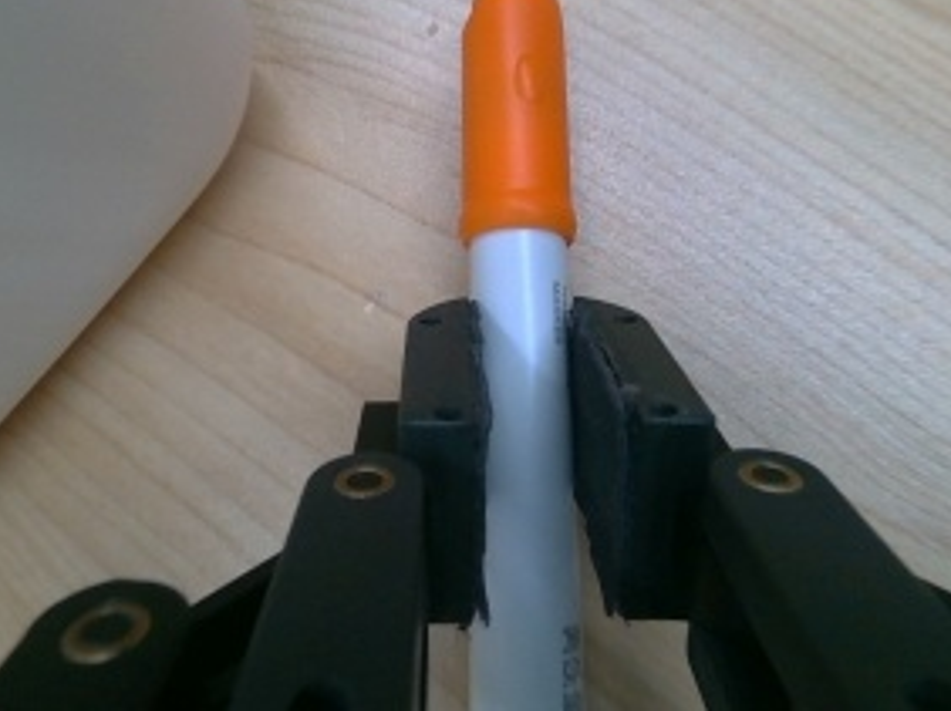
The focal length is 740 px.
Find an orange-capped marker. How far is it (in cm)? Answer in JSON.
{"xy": [514, 79], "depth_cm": 9.6}
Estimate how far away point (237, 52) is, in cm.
10.8
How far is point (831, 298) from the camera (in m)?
0.12
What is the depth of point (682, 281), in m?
0.12
